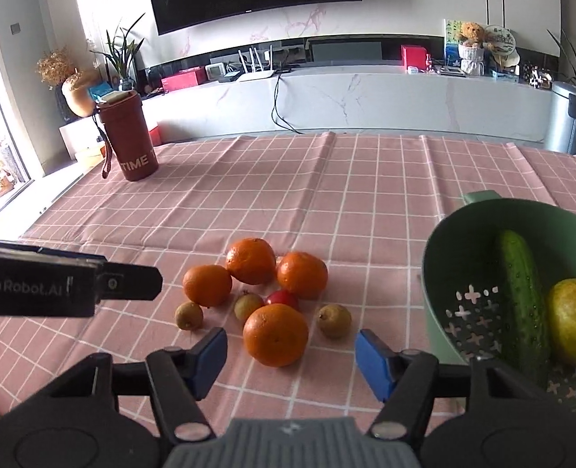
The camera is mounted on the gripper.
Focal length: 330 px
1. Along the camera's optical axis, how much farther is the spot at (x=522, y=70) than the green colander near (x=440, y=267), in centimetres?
113.5
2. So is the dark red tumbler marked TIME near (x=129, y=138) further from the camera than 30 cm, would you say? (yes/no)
yes
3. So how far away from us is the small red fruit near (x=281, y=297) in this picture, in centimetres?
27.0
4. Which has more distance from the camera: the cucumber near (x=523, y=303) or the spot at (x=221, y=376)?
spot at (x=221, y=376)
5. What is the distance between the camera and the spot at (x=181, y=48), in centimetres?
186.9
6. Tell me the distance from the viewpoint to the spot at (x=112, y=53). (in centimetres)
179.6
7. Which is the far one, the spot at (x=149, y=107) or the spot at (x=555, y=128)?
spot at (x=149, y=107)
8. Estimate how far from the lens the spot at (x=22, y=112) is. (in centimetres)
187.2
